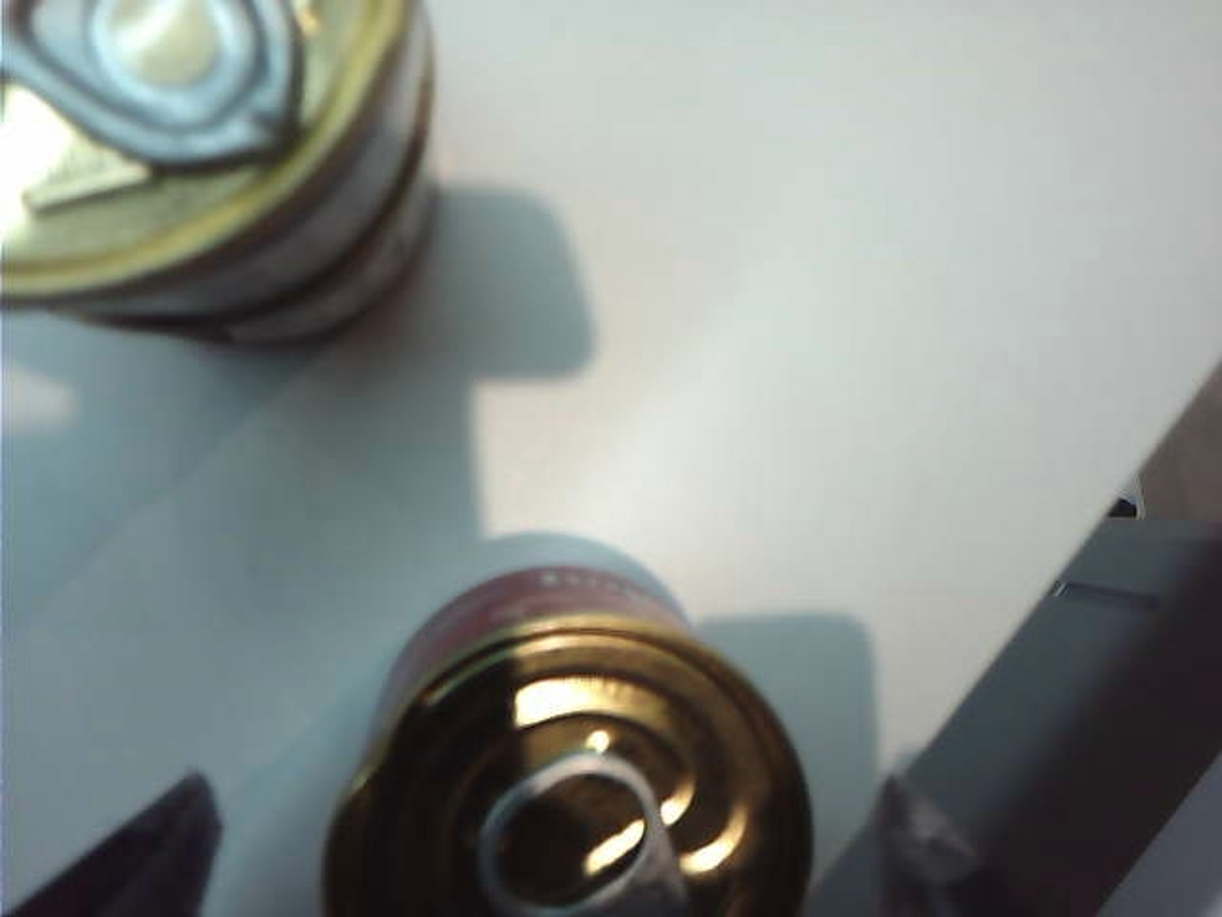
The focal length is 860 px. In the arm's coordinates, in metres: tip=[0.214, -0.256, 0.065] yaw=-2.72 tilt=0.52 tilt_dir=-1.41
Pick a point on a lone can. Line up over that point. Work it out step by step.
Lone can: at (573, 774)
Going straight down, the gripper lands at: (541, 803)
Gap right in the image ≈ 0.003 m
Gap up in the image ≈ 0.003 m
Image right, in the arm's axes = (cos(yaw), sin(yaw)) = (cos(-2.72), sin(-2.72)) = (-0.912, -0.409)
Image up, in the arm's axes = (-sin(yaw), cos(yaw)) = (0.409, -0.912)
Move = gap right * image right + gap up * image up = 0.003 * (-0.912, -0.409) + 0.003 * (0.409, -0.912) = (-0.002, -0.004) m
Goal = tip + move = (0.214, -0.256) + (-0.002, -0.004) = (0.212, -0.260) m
Length of the move = sqrt((-0.002)^2 + (-0.004)^2) = 0.004 m
Lined up before the move (within 0.02 m)? 0.004 < 0.02, so yes
